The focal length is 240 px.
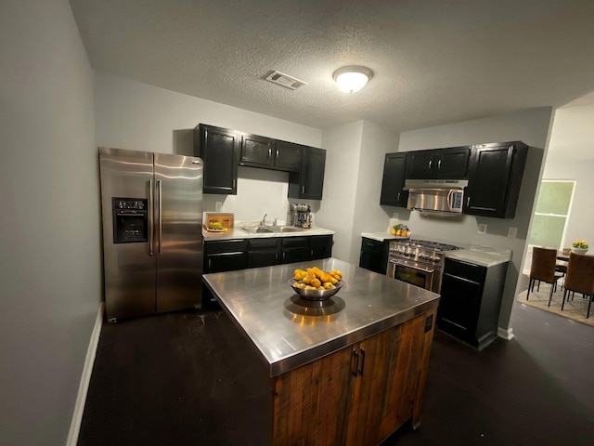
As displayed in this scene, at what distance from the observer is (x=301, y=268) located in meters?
1.88

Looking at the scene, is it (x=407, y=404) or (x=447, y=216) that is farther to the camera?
(x=447, y=216)

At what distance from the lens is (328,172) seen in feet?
13.6

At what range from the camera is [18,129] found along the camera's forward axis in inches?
33.5

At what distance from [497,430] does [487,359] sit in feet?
3.15

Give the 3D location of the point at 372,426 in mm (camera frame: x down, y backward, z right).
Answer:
(1130, -1348, 420)

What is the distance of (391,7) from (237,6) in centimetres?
94

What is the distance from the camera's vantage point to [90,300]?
2082 millimetres

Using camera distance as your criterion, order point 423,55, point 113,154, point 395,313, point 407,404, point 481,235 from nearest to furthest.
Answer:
point 395,313
point 407,404
point 423,55
point 113,154
point 481,235

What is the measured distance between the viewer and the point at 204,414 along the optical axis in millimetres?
1631

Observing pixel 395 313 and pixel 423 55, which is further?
pixel 423 55

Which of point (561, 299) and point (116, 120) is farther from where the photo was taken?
point (561, 299)

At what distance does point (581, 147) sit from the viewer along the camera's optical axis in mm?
4156

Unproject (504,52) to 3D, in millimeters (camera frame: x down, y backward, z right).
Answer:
(-1234, -1761, 1504)

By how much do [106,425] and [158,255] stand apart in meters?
1.52

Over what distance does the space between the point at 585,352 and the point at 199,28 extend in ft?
15.8

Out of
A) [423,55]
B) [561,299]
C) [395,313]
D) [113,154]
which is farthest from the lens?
[561,299]

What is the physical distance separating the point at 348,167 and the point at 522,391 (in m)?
3.07

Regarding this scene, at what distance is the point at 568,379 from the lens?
7.19 feet

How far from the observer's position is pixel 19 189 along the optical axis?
2.82 ft

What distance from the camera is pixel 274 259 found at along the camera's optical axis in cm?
338

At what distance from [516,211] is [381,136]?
2.01 m

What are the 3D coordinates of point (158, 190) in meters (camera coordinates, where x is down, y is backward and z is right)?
(-0.35, -2.57, -1.47)
